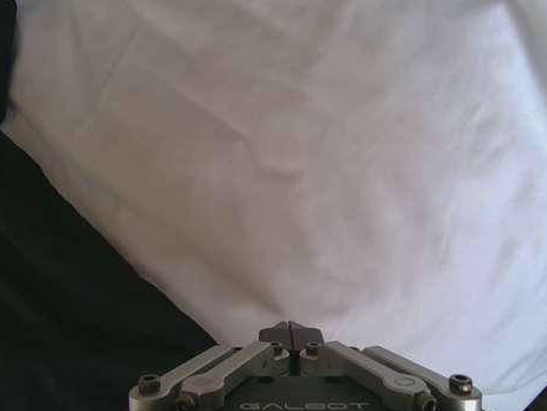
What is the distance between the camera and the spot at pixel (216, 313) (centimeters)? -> 25 cm.
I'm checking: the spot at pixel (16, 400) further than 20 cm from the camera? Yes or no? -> Yes.
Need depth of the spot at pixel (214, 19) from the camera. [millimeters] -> 280 mm.
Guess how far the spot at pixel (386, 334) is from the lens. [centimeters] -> 23 cm.
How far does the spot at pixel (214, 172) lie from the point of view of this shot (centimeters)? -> 26 cm.
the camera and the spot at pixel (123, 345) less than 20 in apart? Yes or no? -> Yes.
